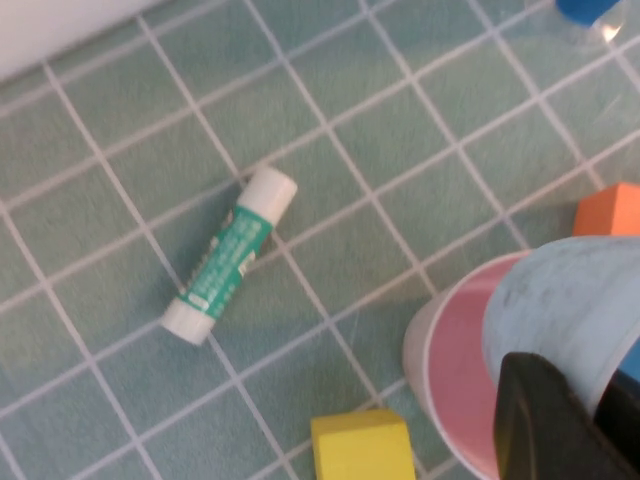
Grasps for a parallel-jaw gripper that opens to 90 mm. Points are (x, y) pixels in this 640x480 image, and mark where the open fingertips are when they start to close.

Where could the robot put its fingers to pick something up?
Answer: [[191, 231], [273, 280]]

